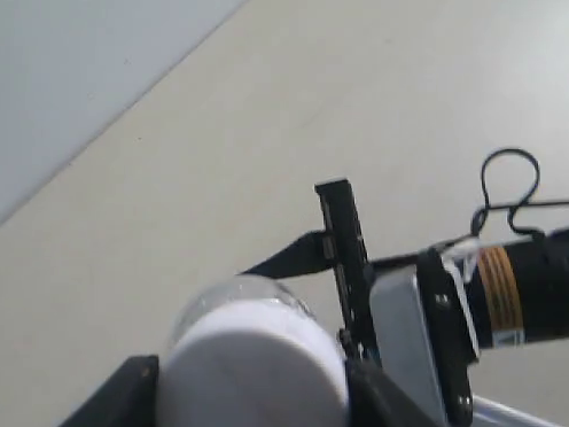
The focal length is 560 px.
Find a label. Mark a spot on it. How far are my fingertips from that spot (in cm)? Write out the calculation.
Where the fingertips would meet: pixel (257, 401), depth ~ 12.0 cm
Label: pixel (493, 264), depth ~ 28.6 cm
Forward = object depth - fingertip depth = 28.6 - 12.0 = 16.6 cm
Right of the fingertips ~ 12.1 cm
Down from the fingertips ~ -2.5 cm
Straight-line distance = sqrt(forward**2 + right**2 + down**2) = sqrt(16.6**2 + 12.1**2 + (-2.5)**2) = 20.7 cm
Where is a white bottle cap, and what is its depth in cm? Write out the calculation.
Location: (254, 402)
Opposite edges: (157, 405), (347, 405)
Span in pixels = 347 - 157 = 190 px
True span ~ 3.6 cm
Depth = focal length * true span / span in pixels = 560 * 3.6 / 190 = 10.6 cm
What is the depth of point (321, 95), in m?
0.512
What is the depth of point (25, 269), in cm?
45.1
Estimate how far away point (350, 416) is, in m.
0.108
